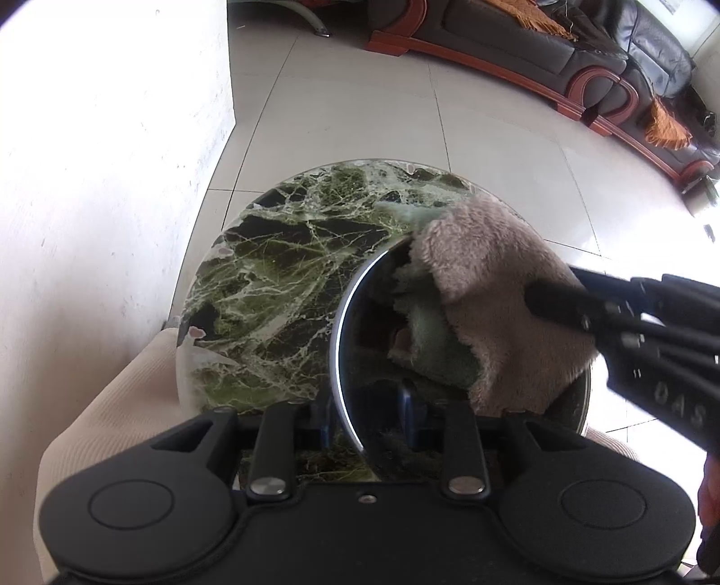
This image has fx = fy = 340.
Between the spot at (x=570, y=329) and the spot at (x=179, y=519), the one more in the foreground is the spot at (x=179, y=519).
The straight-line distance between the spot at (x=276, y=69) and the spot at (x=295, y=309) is 49 inches.
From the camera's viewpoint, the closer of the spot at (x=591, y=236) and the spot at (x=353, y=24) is the spot at (x=591, y=236).
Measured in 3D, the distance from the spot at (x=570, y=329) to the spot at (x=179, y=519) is 6 inches.
